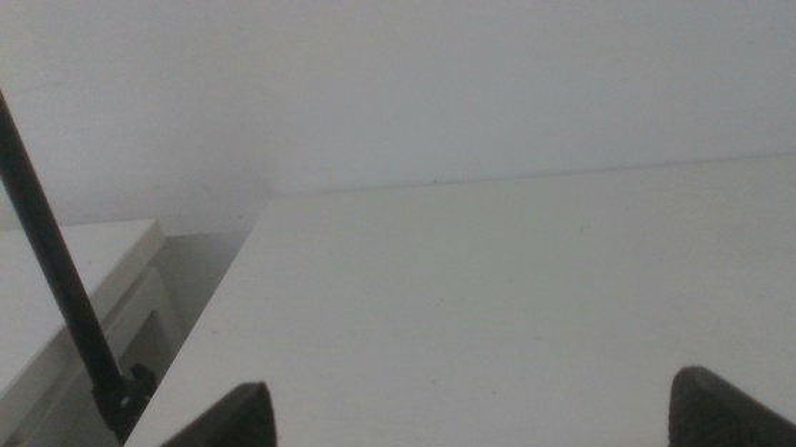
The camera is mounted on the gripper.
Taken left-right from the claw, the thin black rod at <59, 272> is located 25.9 centimeters left.
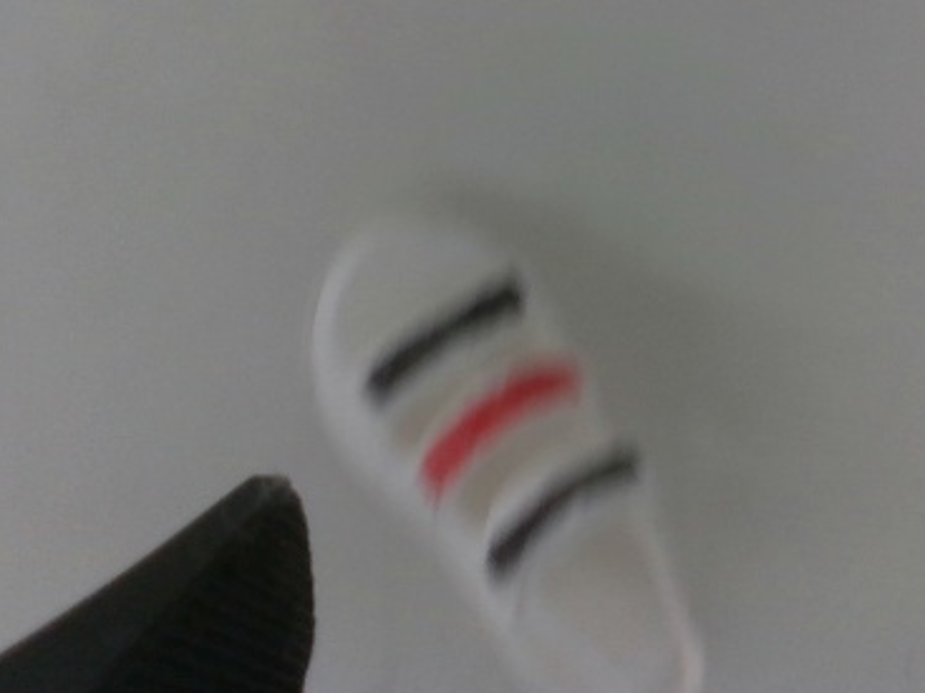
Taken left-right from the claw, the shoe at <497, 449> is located 2.6 centimeters left.
